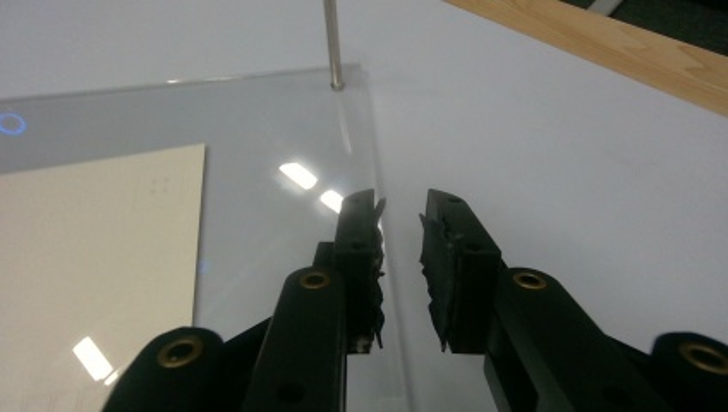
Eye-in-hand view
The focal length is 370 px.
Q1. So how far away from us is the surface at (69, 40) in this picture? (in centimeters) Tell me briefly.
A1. In this image, the depth of the surface at (69, 40) is roughly 25.7 cm.

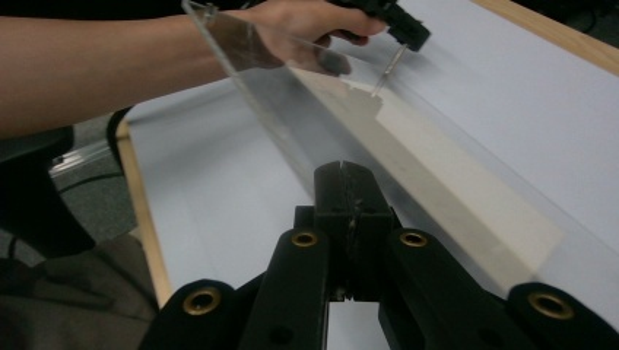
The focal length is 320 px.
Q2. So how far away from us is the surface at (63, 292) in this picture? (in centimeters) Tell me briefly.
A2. In this image, the depth of the surface at (63, 292) is roughly 31.3 cm.

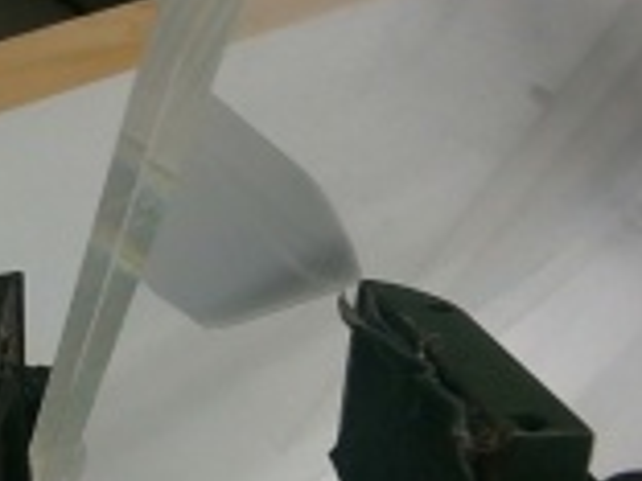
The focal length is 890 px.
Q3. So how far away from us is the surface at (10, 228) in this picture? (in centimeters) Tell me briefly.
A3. In this image, the depth of the surface at (10, 228) is roughly 29.0 cm.

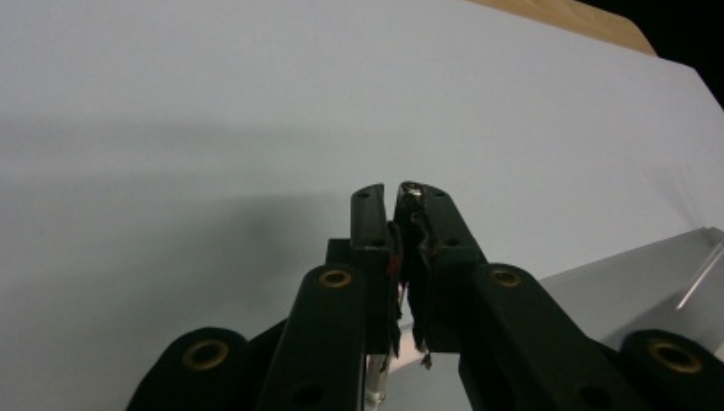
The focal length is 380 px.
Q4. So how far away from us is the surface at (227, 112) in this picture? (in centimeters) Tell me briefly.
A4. In this image, the depth of the surface at (227, 112) is roughly 14.5 cm.

